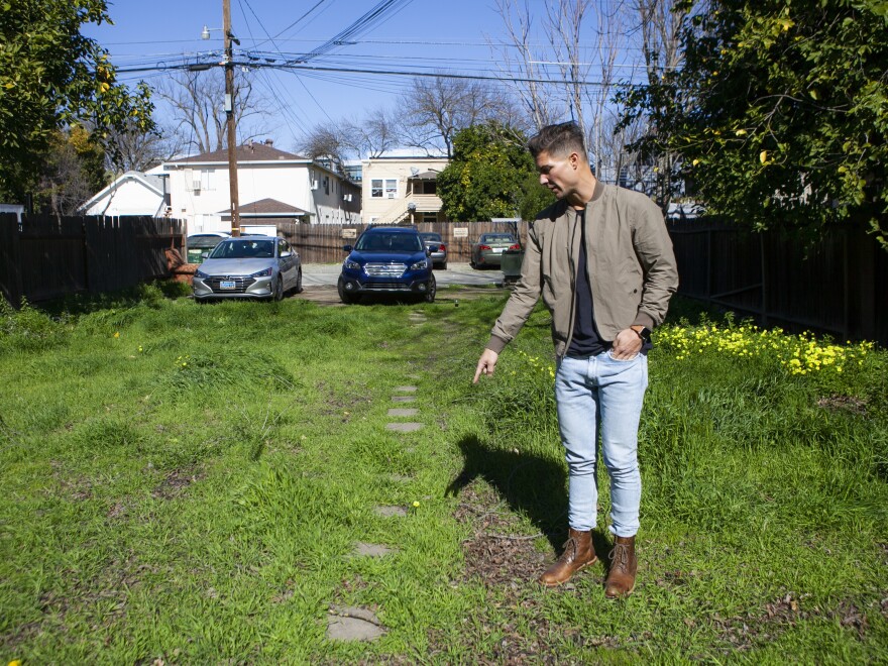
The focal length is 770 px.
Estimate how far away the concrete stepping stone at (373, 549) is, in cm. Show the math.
Edge pixels: (354, 548), (393, 552)
Actual size ≈ 19.5 cm
Size in pixels = sqrt((393 - 354)^2 + (552 - 548)^2) = 39 px
Depth = focal length * actual size / size in pixels = 770 * 19.5 / 39 = 385.0 cm
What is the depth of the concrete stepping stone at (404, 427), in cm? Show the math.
Edge pixels: (386, 427), (422, 427)
Actual size ≈ 28.4 cm
Size in pixels = 422 - 386 = 36 px
Depth = focal length * actual size / size in pixels = 770 * 28.4 / 36 = 607.4 cm
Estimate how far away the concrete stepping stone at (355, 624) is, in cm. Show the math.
Edge pixels: (326, 629), (385, 630)
Actual size ≈ 24.6 cm
Size in pixels = sqrt((385 - 326)^2 + (630 - 629)^2) = 59 px
Depth = focal length * actual size / size in pixels = 770 * 24.6 / 59 = 321.1 cm
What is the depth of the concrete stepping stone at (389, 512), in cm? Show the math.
Edge pixels: (375, 511), (407, 511)
Actual size ≈ 17.8 cm
Size in pixels = 407 - 375 = 32 px
Depth = focal length * actual size / size in pixels = 770 * 17.8 / 32 = 428.3 cm
